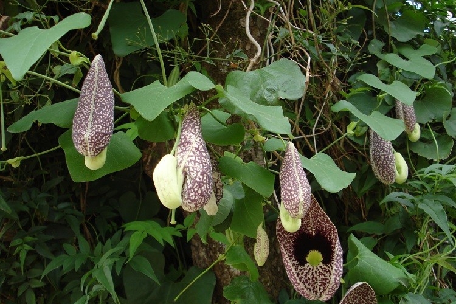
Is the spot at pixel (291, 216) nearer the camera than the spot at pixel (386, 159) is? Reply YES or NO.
YES.
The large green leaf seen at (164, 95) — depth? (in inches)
18.9
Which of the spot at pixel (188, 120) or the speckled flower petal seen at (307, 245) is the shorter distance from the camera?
spot at pixel (188, 120)
